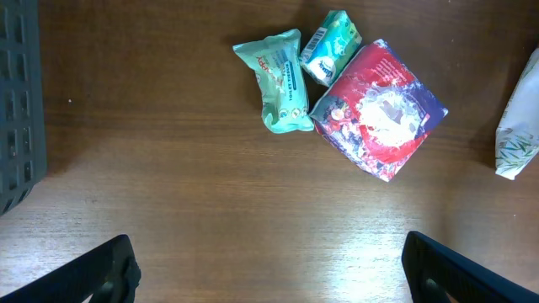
Along the gripper frame's vertical axis, how far is the green wipes pack @ (268, 55) from where the gripper points?
a) up 0.035 m
b) down 0.035 m
Answer:
a) up 0.035 m
Along the tool's pointing axis, how far past the tip is the green wipes pack @ (268, 55)?
a) 0.473 m
b) 0.258 m
c) 0.141 m
Answer:
b) 0.258 m
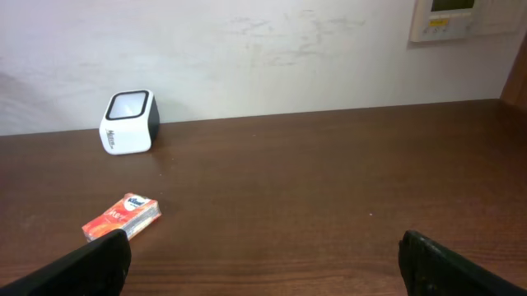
Along the tool's pointing axis, how far past the tip is the orange box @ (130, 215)?
a) 0.129 m
b) 0.188 m
Answer:
b) 0.188 m
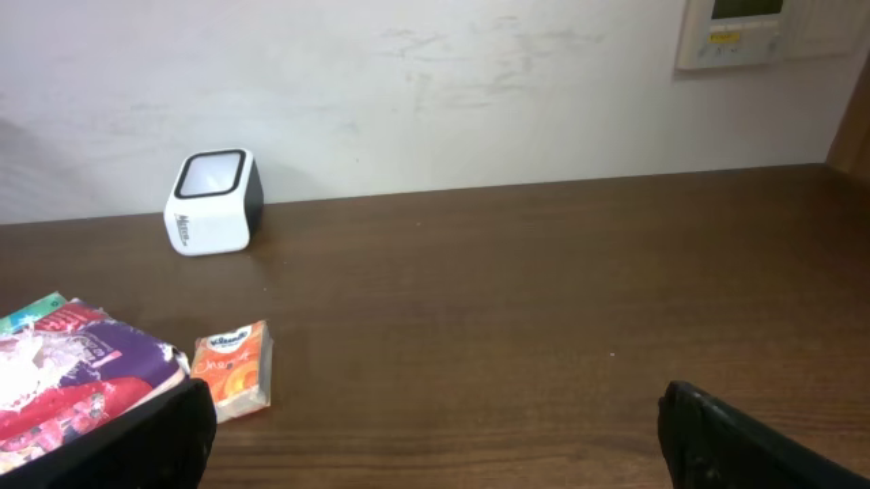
Along the tool's pointing axis, how far past the tip is the orange box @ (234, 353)?
a) 0.189 m
b) 0.785 m
c) 1.598 m
d) 0.386 m
Answer:
a) 0.189 m
